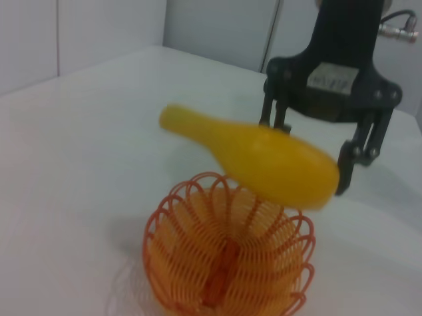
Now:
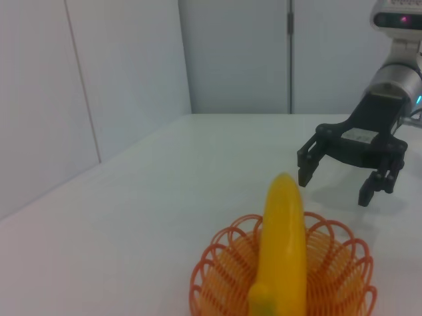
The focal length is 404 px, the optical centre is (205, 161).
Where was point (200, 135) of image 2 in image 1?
[168, 72]
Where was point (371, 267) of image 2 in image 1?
[312, 247]
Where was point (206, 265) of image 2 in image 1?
[161, 214]
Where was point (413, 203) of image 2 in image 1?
[355, 189]
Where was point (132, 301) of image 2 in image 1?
[77, 230]
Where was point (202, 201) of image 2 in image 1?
[161, 143]
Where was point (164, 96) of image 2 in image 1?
[138, 19]
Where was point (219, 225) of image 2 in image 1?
[174, 172]
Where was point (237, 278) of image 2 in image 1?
[187, 230]
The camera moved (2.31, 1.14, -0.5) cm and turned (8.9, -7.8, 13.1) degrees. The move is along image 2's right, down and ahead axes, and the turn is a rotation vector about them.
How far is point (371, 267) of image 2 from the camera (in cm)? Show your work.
Match in image 1: (312, 247)
Lens distortion: small
Corrected for the turn = (312, 247) rotated by (-8.9, 7.8, -13.1) degrees = (406, 285)
Disparity in x = 406 - 371 = 35 px
Pixels from centre = 406 - 205 = 201 px
Depth = (focal length * move right - pixels from centre * move ahead) / disparity = (404 * 2.31 - 201 * (-0.5)) / 35 = (933.24 - (-100.5)) / 35 = 1033.74 / 35 = 29.5 cm
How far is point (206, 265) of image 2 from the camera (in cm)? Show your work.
Match in image 1: (161, 214)
Lens distortion: small
Corrected for the turn = (161, 214) rotated by (-8.9, 7.8, -13.1) degrees = (236, 282)
Disparity in x = 236 - 206 = 30 px
Pixels from centre = 236 - 205 = 31 px
Depth = (focal length * move right - pixels from centre * move ahead) / disparity = (404 * 2.31 - 31 * (-0.5)) / 30 = (933.24 - (-15.5)) / 30 = 948.74 / 30 = 31.6 cm
